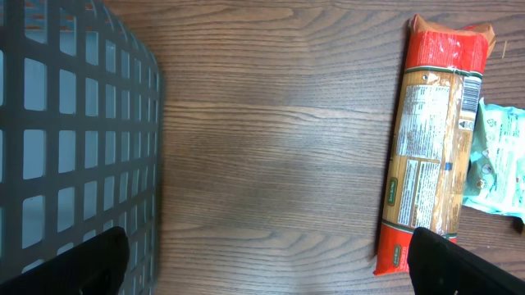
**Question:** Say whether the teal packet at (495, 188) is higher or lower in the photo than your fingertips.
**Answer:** higher

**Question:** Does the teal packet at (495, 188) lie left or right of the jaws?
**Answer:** right

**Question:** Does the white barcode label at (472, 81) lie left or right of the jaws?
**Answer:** right

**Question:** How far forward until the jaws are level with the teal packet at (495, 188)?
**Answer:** 17.2 centimetres

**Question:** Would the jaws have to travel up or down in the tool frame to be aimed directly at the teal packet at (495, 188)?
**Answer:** down

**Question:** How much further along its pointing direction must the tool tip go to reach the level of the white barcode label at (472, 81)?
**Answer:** 22.0 centimetres

